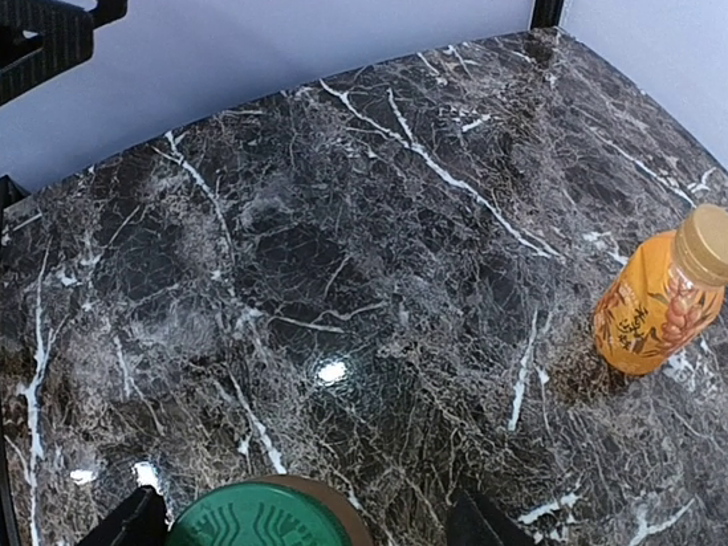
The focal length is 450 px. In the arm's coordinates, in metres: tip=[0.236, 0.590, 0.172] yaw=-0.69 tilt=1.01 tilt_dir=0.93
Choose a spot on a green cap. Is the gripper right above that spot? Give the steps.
Green cap: pixel (253, 541)
Going straight down, the gripper lands at: (309, 513)
Gap right in the image: about -0.009 m
Gap up in the image: about -0.008 m
Image right, in the arm's axes = (cos(yaw), sin(yaw)) = (cos(-0.69), sin(-0.69)) = (0.771, -0.637)
Image up, in the arm's axes = (-sin(yaw), cos(yaw)) = (0.637, 0.771)
Move = gap right * image right + gap up * image up = -0.009 * (0.771, -0.637) + (-0.008) * (0.637, 0.771) = (-0.012, 0.000) m
Target = tip + move = (0.236, 0.590) + (-0.012, 0.000) = (0.224, 0.590) m
Length of the move = sqrt((-0.012)^2 + 0.000^2) = 0.012 m
Lined up (within 0.02 m)? 0.012 < 0.02, so yes
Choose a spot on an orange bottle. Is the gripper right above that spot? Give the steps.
Orange bottle: pixel (666, 296)
Going straight down, the gripper lands at: (309, 513)
Gap right in the image: about 0.182 m
Gap up in the image: about 0.086 m
Image right, in the arm's axes = (cos(yaw), sin(yaw)) = (cos(-0.69), sin(-0.69)) = (0.771, -0.637)
Image up, in the arm's axes = (-sin(yaw), cos(yaw)) = (0.637, 0.771)
Move = gap right * image right + gap up * image up = 0.182 * (0.771, -0.637) + 0.086 * (0.637, 0.771) = (0.195, -0.050) m
Target = tip + move = (0.236, 0.590) + (0.195, -0.050) = (0.431, 0.540) m
Length of the move = sqrt(0.195^2 + (-0.050)^2) = 0.201 m
Lined up (within 0.02 m)? 0.201 >= 0.02, so no
